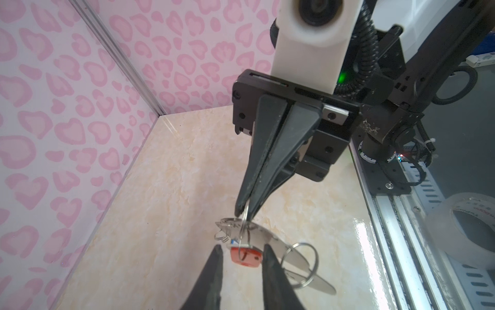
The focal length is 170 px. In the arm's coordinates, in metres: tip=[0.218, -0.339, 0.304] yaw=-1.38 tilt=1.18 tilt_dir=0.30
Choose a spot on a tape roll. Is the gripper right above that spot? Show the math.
Tape roll: pixel (446, 231)
Where the gripper would land: (246, 261)
Gap right in the image ≈ 0.275 m
Gap up in the image ≈ 0.065 m
Image right, in the arm's axes = (cos(yaw), sin(yaw)) = (cos(-1.38), sin(-1.38)) = (0.190, -0.982)
Image up, in the arm's axes = (-sin(yaw), cos(yaw)) = (0.982, 0.190)
Move = gap right × image right + gap up × image up = 0.275 × (0.190, -0.982) + 0.065 × (0.982, 0.190) = (0.116, -0.258) m
Goal = tip + move = (0.218, -0.339) + (0.116, -0.258) = (0.334, -0.597) m
Distance to move = √(0.116² + (-0.258)²) = 0.283 m
Lined up (within 0.02 m)? 0.283 ≥ 0.02, so no
